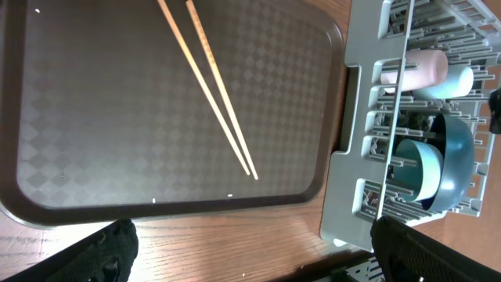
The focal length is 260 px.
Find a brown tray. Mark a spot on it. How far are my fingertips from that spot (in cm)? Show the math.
Where the fingertips would meet: at (249, 231), depth ≈ 9.5 cm
Brown tray: at (113, 142), depth ≈ 26.5 cm
Forward = object depth − fingertip depth = 26.5 − 9.5 = 17.0 cm
Right of the fingertips ≈ -14.4 cm
Down from the fingertips ≈ -3.3 cm
Total distance = √(forward² + right² + down²) = √(17.0² + (-14.4)² + (-3.3)²) = 22.5 cm
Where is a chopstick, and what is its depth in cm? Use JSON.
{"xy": [204, 38], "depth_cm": 30.2}
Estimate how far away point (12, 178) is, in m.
0.22
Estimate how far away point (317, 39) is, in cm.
39.9
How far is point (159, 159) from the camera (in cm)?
29.3
